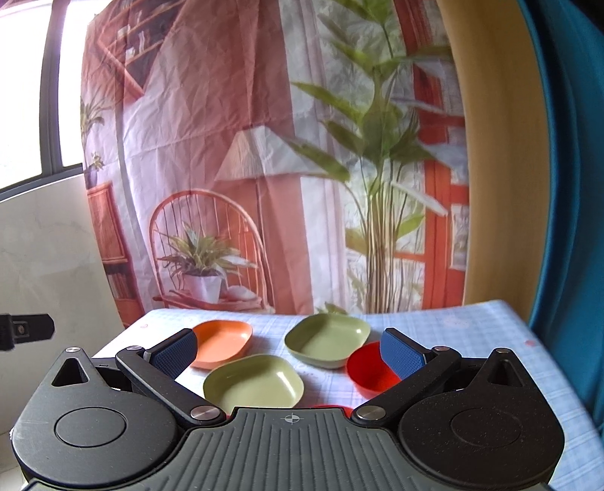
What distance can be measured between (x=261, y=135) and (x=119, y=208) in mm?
585

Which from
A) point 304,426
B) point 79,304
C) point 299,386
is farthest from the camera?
point 79,304

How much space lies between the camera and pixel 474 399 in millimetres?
53

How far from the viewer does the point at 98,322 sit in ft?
3.603

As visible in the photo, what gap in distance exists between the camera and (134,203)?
2.712 feet

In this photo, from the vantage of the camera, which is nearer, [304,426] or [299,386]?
[304,426]

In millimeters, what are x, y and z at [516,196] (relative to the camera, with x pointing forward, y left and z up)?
(510, -560, 163)

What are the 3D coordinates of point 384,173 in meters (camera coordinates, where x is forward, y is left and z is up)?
(0.581, -0.213, 0.201)

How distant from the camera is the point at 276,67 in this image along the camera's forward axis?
1.835 feet

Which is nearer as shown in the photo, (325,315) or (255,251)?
(325,315)

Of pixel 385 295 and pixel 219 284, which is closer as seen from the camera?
pixel 385 295

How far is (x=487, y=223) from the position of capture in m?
0.541

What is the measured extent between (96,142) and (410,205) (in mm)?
1060

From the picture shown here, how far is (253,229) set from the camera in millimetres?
727

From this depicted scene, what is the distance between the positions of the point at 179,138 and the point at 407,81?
60.8cm

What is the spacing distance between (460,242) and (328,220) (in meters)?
0.323

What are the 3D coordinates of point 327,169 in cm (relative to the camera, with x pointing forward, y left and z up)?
(61.9, -9.0, 21.6)

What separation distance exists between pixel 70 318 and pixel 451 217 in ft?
4.877

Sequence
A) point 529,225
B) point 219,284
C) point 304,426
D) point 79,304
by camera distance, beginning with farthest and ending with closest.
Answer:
point 79,304 → point 219,284 → point 529,225 → point 304,426

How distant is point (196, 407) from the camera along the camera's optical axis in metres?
0.059

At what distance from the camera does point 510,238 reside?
0.544 metres

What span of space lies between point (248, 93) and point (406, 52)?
39.2 centimetres

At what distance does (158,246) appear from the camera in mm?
856
